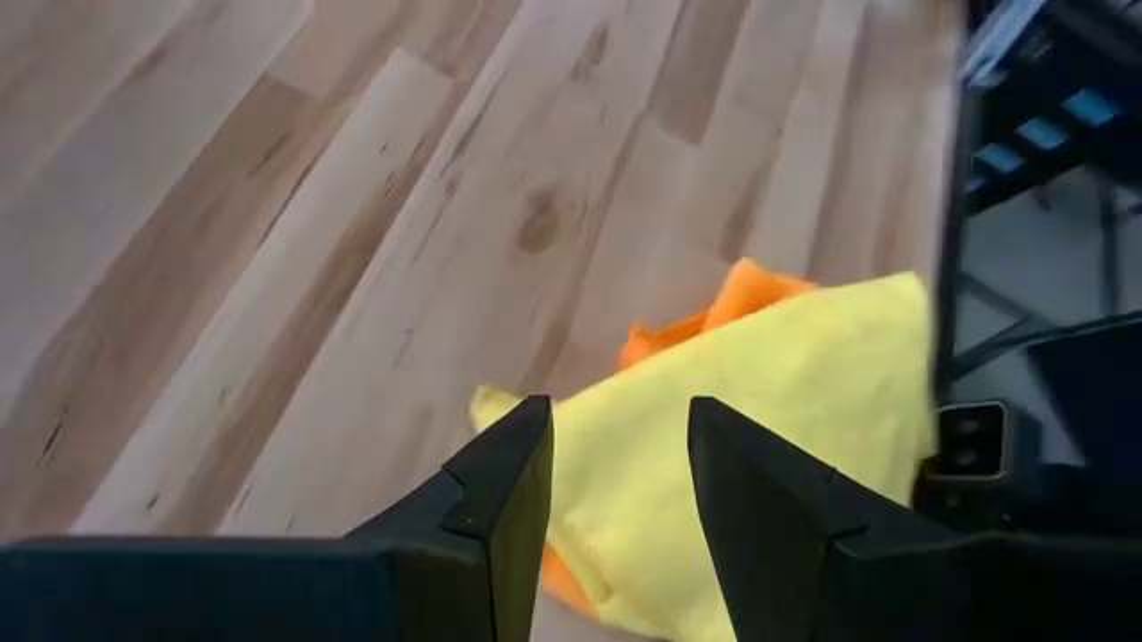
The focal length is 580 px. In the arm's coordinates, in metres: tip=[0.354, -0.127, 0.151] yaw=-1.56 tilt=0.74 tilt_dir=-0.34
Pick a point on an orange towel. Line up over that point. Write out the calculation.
Orange towel: pixel (716, 307)
Spot straight below the gripper: (485, 487)
Offset right in the image: about 0.112 m
Offset up in the image: about 0.092 m
Image right, in the arm's axes = (cos(yaw), sin(yaw)) = (cos(-1.56), sin(-1.56)) = (0.011, -1.000)
Image up, in the arm's axes = (-sin(yaw), cos(yaw)) = (1.000, 0.011)
Move = offset right * image right + offset up * image up = 0.112 * (0.011, -1.000) + 0.092 * (1.000, 0.011) = (0.093, -0.111) m
New position = tip + move = (0.354, -0.127) + (0.093, -0.111) = (0.447, -0.238) m
Length of the move = sqrt(0.093^2 + (-0.111)^2) = 0.145 m
Lined up before moving (within 0.02 m)? 0.145 >= 0.02, so no
